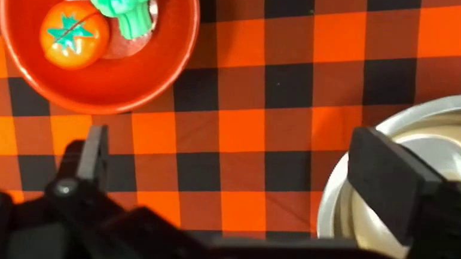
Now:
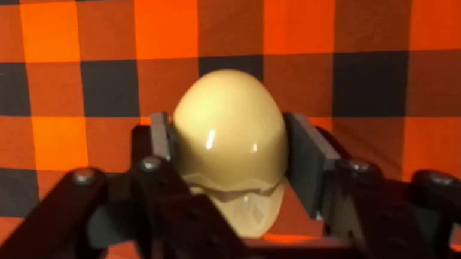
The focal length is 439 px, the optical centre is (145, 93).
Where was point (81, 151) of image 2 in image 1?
hidden
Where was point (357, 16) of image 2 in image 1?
[278, 129]
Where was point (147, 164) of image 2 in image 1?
on the gripper
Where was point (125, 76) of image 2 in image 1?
[127, 164]
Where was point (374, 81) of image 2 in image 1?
[291, 169]
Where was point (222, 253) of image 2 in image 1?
on the gripper
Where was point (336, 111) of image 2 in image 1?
[267, 187]
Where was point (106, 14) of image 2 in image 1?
[113, 124]
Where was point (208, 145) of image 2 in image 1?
hidden
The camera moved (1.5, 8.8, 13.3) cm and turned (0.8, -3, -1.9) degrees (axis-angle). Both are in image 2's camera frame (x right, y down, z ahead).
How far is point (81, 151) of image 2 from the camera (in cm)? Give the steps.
Match in image 1: hidden, so can't triangulate
Depth ≈ 31.8 cm
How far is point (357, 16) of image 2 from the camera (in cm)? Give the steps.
Match in image 1: (278, 129)
Lens distortion: small
With the camera's turn undone = (278, 129) rotated by (-0.8, 3, 1.9) degrees = (302, 141)
Parallax in y = 141 − 16 = 125 px
Pixels from centre = 141 − 93 = 48 px
Depth = (focal length × move down − pixels from centre × move ahead) / parallax = (439 × 8.8 − 48 × 13.3) / 125 = (3863.2 − 638.4) / 125 = 3224.8 / 125 = 25.8 cm
